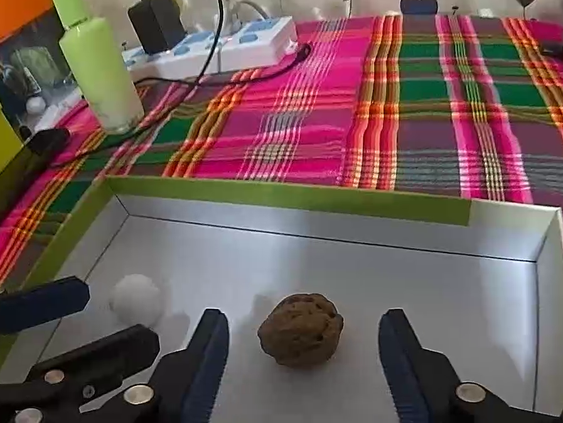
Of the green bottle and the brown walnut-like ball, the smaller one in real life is the brown walnut-like ball.
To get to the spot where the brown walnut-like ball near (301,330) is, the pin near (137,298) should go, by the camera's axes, 7.6 cm to the right, 0.3 cm down and 3.4 cm back.
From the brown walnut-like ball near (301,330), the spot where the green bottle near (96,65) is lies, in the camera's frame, 17.7 cm to the left, 17.4 cm up and 14.9 cm forward.
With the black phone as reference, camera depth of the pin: closer.
